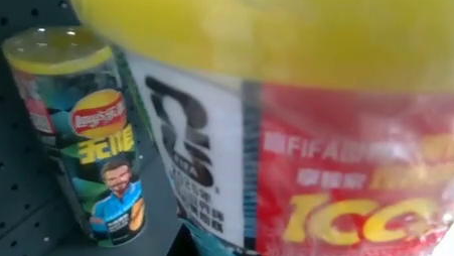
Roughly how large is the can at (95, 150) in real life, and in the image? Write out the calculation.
Real size: about 19.1 cm
Edges: (48, 27), (130, 239)
Size in pixels = sqrt((130 - 48)^2 + (239 - 27)^2) = 227 px
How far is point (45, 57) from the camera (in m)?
0.210
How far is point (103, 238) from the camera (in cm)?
31.8
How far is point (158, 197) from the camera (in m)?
0.403
